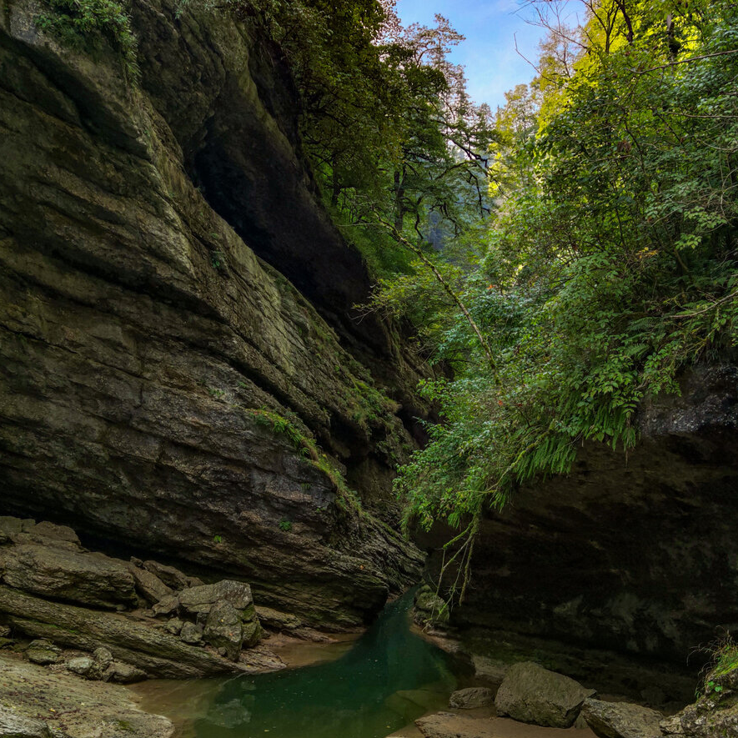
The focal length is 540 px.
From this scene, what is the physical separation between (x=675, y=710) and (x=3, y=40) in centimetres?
1355

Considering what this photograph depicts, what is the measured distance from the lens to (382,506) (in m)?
17.7

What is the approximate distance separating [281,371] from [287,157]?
6.12 m

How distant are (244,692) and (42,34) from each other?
35.4ft

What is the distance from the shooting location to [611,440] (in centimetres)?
632

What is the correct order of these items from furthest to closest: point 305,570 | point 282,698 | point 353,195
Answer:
point 353,195 → point 305,570 → point 282,698

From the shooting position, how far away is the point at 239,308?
12.6 m

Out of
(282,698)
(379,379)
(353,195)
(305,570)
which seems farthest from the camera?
(379,379)

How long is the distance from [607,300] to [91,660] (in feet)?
29.7

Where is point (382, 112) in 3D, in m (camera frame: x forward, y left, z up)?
(15.27, -0.41, 7.18)

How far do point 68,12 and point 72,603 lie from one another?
9690 millimetres

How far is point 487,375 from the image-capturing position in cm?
991

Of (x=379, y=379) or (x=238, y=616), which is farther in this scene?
(x=379, y=379)

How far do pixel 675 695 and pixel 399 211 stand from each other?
17.3m

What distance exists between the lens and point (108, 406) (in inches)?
431

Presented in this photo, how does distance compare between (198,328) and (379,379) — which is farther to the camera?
(379,379)

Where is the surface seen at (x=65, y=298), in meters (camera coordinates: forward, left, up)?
(10.64, 5.74, 1.34)

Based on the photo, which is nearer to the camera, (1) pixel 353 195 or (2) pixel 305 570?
(2) pixel 305 570

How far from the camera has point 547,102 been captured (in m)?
11.3

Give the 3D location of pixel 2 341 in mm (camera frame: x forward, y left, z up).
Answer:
(10164, 6577, 491)

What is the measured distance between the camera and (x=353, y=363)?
1857 centimetres

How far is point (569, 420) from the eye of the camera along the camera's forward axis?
263 inches

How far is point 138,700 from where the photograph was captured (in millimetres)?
7797
